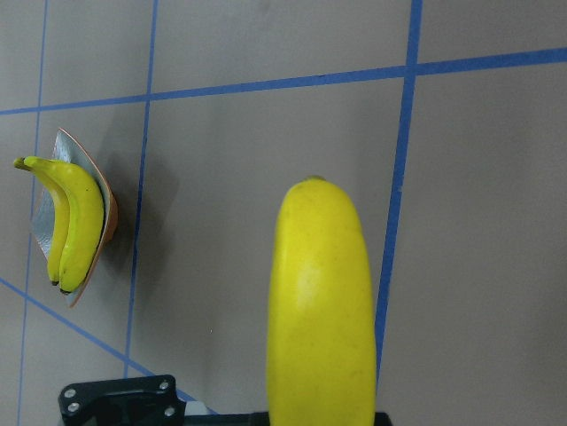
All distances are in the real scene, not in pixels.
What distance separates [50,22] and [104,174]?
39.5cm

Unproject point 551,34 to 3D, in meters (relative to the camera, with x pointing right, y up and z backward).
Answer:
(0.192, 0.127, -0.291)

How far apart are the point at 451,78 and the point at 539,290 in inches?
6.98

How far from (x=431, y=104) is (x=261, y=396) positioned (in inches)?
13.82

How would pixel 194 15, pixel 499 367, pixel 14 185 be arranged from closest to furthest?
pixel 499 367 < pixel 194 15 < pixel 14 185

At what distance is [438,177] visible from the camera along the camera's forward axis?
340 mm

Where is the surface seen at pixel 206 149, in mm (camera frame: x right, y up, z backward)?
(-98, 79, -522)

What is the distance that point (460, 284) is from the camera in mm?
328

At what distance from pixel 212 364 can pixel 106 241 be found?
0.860ft

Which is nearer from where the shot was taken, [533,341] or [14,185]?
[533,341]

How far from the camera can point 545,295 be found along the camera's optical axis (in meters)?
0.291

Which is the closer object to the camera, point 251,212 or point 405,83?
point 405,83

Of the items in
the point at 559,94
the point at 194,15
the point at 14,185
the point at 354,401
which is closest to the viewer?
the point at 354,401

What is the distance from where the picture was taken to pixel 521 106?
0.303 meters

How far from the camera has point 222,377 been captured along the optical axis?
0.497m

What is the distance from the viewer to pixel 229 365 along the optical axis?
19.31 inches

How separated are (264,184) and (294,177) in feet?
0.139

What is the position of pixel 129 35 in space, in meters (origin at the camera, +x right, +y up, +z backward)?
(-0.241, 0.275, -0.639)

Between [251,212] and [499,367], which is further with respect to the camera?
[251,212]

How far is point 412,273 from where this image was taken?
35.2cm

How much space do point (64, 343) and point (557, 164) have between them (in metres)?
0.820

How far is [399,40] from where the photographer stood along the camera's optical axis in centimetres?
36.3

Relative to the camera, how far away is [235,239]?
487mm
